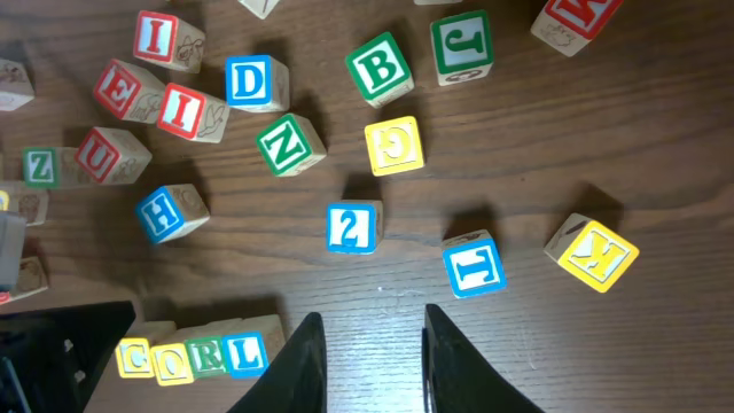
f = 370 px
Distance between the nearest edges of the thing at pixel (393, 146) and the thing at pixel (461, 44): 1.0 in
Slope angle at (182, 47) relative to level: 88°
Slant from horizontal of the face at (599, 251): 1°
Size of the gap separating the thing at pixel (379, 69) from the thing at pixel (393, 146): 0.5 in
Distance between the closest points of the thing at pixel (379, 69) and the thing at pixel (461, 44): 0.5 in
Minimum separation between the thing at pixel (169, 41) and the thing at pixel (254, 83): 1.5 in
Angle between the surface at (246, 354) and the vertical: 89°
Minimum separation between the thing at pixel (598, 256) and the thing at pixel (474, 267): 1.1 in
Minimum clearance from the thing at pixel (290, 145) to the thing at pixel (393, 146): 1.2 in
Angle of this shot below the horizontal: 78°
